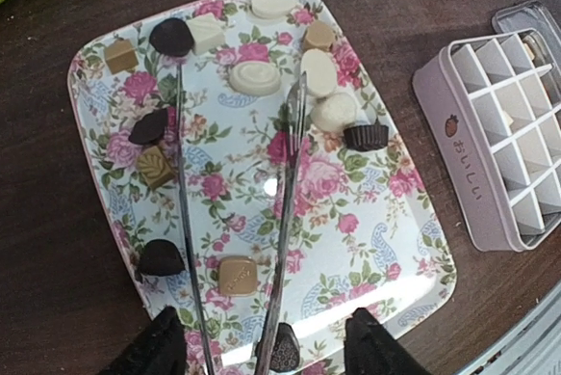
Prompt: Would the NumPy slice img[:, img.shape[1] // 2:] include the chocolate @ (170, 39)?
Response: no

Prompt: To push the chocolate @ (170, 39) toward the gripper, which side of it should your hand go on, right or left, as seen from the camera?
Response: left

Prompt: In which direction, right or left, would the floral tray @ (369, 246) travel across the frame if it were taken away from the middle?
Response: right

